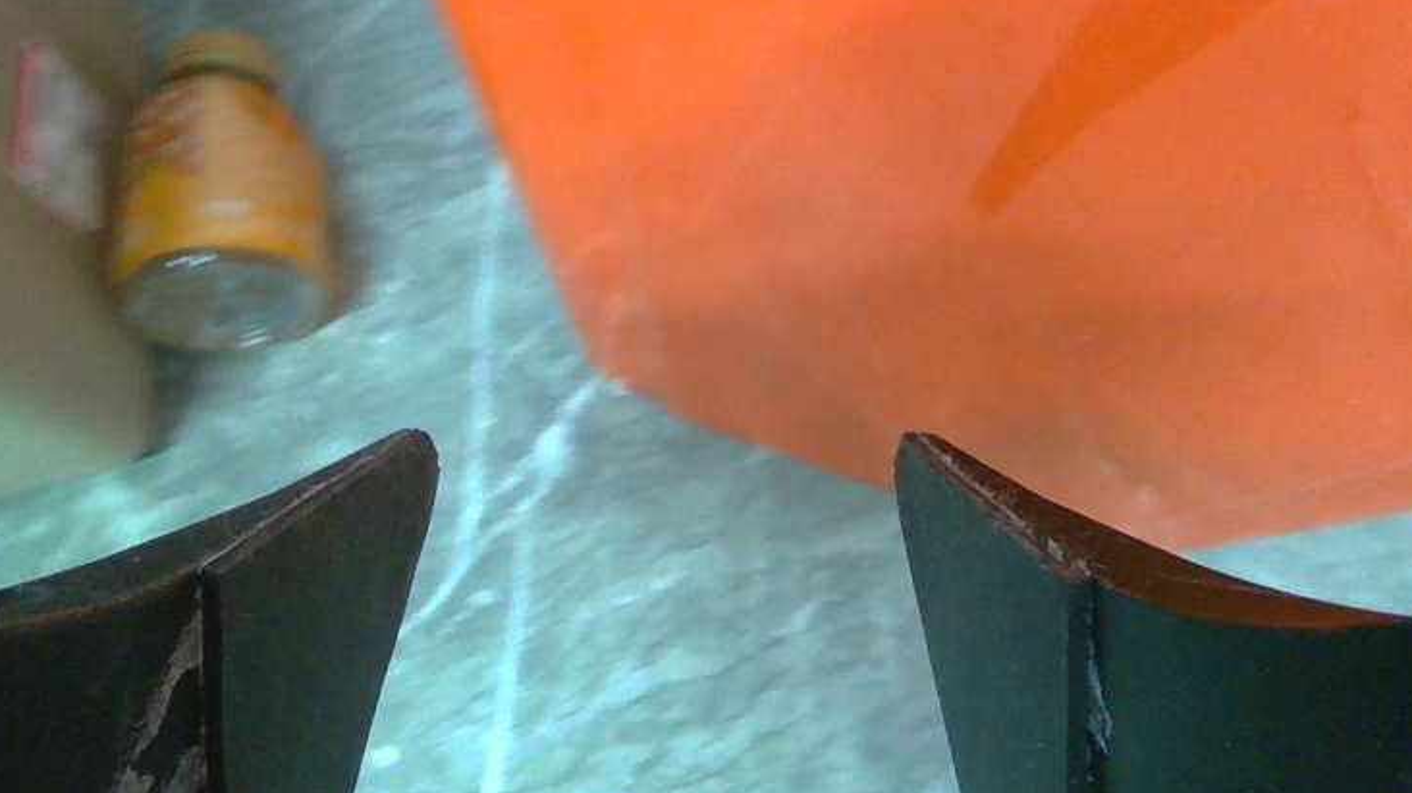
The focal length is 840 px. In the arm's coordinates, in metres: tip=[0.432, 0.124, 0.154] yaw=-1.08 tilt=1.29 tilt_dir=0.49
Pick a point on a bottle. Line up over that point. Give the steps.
Bottle: pixel (220, 259)
Spot straight below the gripper: (691, 580)
Gap right in the picture ≈ -0.147 m
Gap up in the picture ≈ 0.089 m
Picture right, in the arm's axes = (cos(yaw), sin(yaw)) = (cos(-1.08), sin(-1.08)) = (0.471, -0.882)
Picture up, in the arm's axes = (-sin(yaw), cos(yaw)) = (0.882, 0.471)
Move = gap right · picture right + gap up · picture up = -0.147 · (0.471, -0.882) + 0.089 · (0.882, 0.471) = (0.009, 0.172) m
New position = tip + move = (0.432, 0.124) + (0.009, 0.172) = (0.441, 0.296) m
Distance to move = √(0.009² + 0.172²) = 0.172 m
Lined up before moving (within 0.02 m)? 0.172 ≥ 0.02, so no
